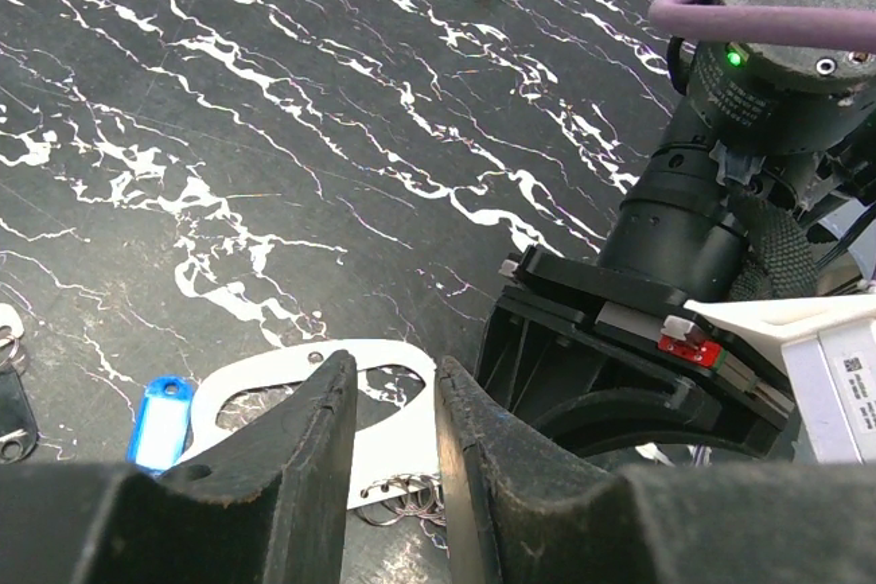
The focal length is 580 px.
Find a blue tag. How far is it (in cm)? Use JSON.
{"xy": [164, 411], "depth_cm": 25.8}
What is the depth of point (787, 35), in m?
0.14
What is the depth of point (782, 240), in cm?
20.3
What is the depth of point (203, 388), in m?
0.27
